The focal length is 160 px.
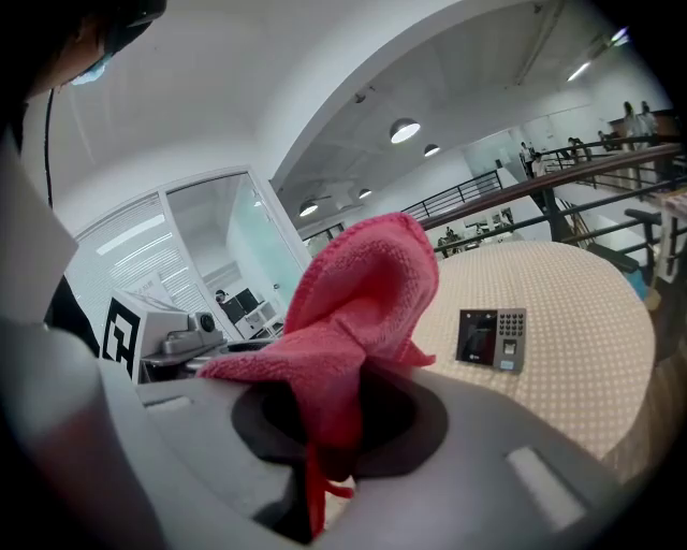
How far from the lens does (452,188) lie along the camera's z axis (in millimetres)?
5484

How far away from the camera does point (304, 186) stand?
5179mm

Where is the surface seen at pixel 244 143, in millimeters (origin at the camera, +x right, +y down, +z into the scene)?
(-1351, -1747, 1622)

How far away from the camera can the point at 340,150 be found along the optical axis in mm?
4401

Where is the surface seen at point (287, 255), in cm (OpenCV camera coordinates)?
(-73.6, -23.1, 200.0)

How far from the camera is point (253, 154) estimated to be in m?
1.716

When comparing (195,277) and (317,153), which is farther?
(317,153)

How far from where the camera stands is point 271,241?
205.6 cm

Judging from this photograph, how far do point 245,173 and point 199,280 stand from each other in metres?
1.415

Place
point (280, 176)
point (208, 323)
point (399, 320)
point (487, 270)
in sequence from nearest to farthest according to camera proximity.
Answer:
1. point (399, 320)
2. point (208, 323)
3. point (487, 270)
4. point (280, 176)

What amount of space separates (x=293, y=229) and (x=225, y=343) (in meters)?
1.979

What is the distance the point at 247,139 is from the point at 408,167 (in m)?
6.355

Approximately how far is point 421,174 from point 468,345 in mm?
7710

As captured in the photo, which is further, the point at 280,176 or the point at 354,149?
the point at 354,149

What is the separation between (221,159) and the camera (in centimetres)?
142.6

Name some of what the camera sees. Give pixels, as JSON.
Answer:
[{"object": "pink cloth", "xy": [354, 313]}]

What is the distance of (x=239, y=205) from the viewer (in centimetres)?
189.6

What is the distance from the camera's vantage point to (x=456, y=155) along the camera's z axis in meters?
4.811
